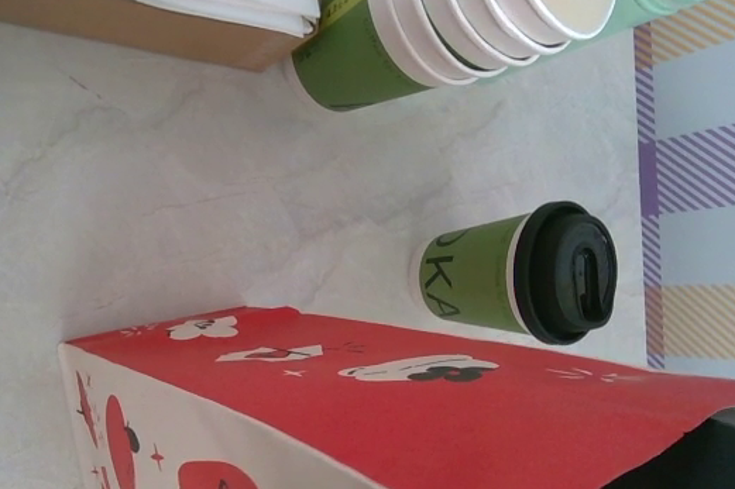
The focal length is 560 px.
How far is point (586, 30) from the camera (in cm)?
23.3
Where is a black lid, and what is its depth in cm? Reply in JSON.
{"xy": [566, 262], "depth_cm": 32.4}
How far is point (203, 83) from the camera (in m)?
0.321
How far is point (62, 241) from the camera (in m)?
0.281
